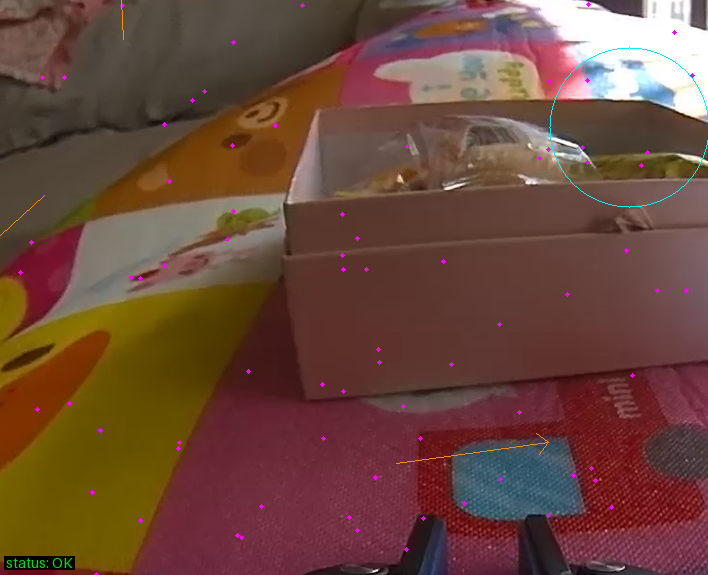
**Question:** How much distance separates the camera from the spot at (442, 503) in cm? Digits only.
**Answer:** 18.3

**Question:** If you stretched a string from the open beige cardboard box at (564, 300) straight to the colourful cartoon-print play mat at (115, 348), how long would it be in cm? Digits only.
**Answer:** 18.2

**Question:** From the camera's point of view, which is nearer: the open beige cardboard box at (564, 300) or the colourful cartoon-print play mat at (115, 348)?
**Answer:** open beige cardboard box

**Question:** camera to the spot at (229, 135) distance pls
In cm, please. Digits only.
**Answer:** 56.4

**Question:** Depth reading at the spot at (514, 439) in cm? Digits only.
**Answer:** 20.6

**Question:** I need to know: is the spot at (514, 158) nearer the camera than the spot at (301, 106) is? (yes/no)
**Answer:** yes

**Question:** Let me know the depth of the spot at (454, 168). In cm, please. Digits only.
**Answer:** 28.1

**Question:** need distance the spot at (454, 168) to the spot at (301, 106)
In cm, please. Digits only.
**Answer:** 32.0

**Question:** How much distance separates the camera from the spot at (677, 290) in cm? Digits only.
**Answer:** 22.4

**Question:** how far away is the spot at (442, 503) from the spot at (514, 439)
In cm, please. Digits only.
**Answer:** 3.7

